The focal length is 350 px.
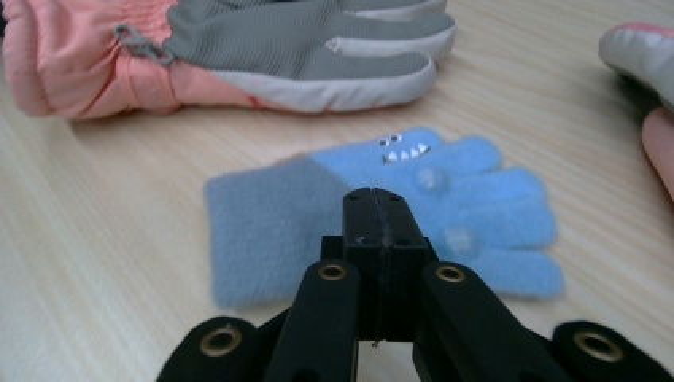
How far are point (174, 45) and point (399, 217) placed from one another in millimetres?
130

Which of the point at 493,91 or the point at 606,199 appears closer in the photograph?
the point at 606,199

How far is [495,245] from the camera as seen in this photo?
0.129 meters

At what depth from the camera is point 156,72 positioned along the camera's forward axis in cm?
15.2

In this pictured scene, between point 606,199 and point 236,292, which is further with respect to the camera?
point 606,199

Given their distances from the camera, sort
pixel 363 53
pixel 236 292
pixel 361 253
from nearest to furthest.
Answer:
pixel 361 253 → pixel 236 292 → pixel 363 53

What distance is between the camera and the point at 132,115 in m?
0.180

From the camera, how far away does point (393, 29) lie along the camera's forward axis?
0.573 feet

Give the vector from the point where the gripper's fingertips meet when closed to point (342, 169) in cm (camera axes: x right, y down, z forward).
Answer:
(-0.6, -1.8, 3.2)

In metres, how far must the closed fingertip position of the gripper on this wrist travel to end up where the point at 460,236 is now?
0.041

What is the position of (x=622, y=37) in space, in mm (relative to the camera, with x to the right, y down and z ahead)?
(134, -72, 160)

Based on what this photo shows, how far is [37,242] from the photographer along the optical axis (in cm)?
14.1

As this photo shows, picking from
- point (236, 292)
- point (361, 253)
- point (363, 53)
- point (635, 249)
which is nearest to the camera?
point (361, 253)

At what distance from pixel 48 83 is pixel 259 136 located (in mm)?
86

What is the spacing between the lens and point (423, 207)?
0.135m

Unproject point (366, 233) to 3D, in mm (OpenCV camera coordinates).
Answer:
(7, 10, 81)

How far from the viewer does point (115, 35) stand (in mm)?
147

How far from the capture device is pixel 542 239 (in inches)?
5.20

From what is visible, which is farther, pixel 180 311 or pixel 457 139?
pixel 457 139

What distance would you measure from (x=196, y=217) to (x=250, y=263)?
43mm

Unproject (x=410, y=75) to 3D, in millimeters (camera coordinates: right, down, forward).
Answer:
(35, -54, 161)

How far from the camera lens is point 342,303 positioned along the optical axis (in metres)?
0.062

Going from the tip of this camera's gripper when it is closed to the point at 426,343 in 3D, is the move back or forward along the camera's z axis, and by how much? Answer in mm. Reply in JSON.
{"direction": "back", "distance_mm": 43}

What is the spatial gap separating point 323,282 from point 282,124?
0.120 meters

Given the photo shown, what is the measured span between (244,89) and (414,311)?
0.413ft

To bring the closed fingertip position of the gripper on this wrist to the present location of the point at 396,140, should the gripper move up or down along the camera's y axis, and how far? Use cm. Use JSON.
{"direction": "up", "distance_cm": 3.2}

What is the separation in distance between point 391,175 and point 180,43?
11.0 centimetres
